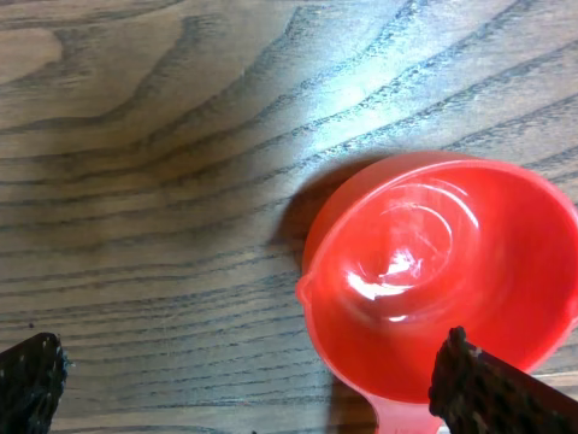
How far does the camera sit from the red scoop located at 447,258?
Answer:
Around 4.4 inches
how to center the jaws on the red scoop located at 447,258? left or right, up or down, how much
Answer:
2.2 inches right, 0.5 inches up
